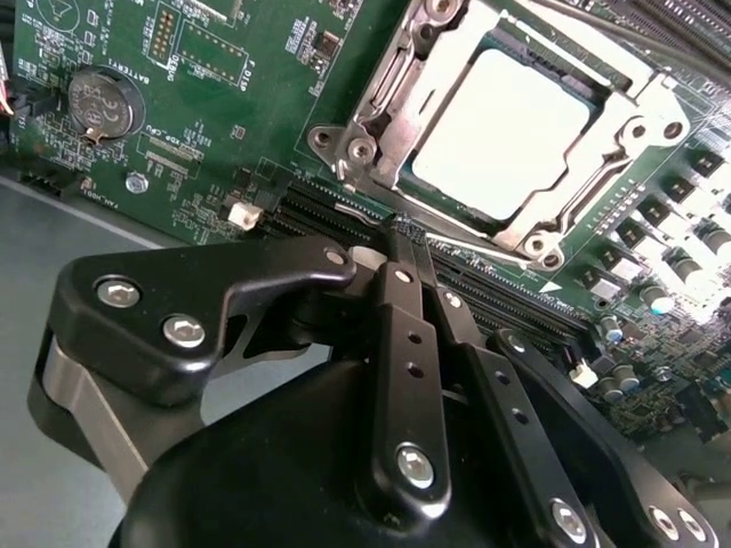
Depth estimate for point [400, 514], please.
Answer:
2.4 inches
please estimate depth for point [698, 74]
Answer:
5.1 inches
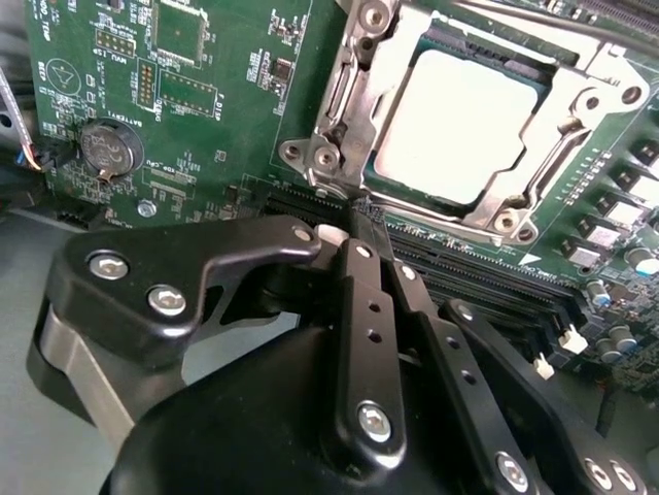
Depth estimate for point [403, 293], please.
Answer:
4.5 inches
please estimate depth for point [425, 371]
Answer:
3.6 inches
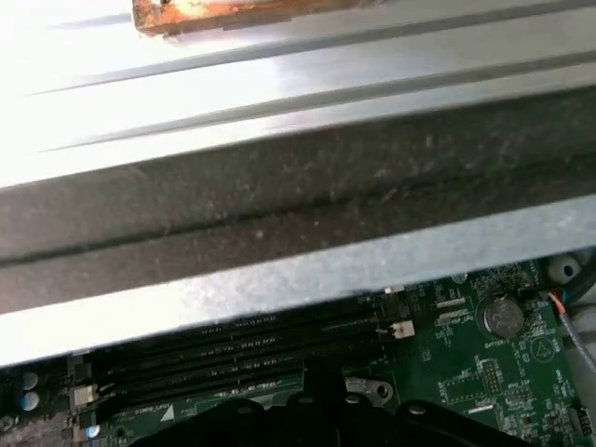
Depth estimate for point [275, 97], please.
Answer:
9.0 inches
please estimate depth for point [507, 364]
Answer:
7.2 inches
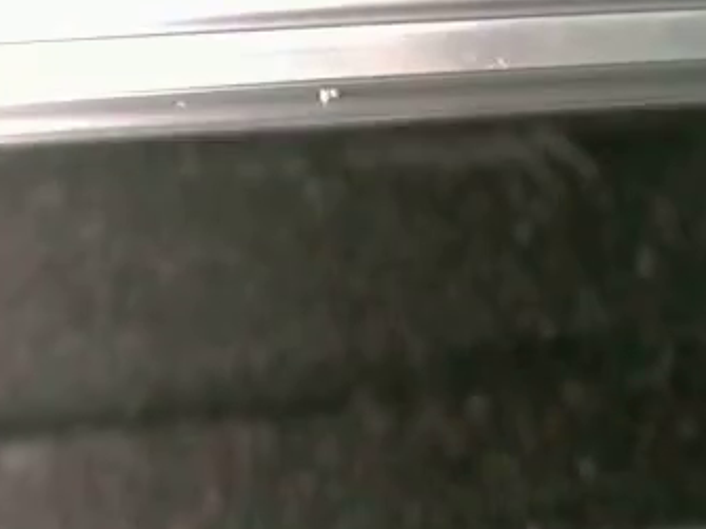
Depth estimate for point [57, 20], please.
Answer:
8.4 inches
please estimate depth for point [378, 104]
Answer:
8.1 inches
